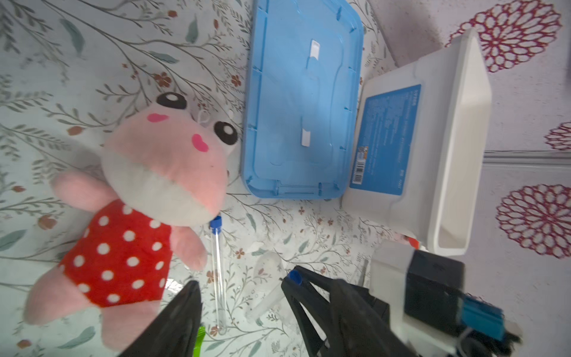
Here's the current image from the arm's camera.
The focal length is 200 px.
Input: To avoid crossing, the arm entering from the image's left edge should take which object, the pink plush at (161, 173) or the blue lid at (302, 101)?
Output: The pink plush
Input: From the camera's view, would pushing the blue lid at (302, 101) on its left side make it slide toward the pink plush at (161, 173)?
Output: No
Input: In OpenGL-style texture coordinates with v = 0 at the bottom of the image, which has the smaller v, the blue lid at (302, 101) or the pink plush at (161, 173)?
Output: The pink plush
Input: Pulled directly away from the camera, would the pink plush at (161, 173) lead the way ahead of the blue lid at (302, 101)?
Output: No
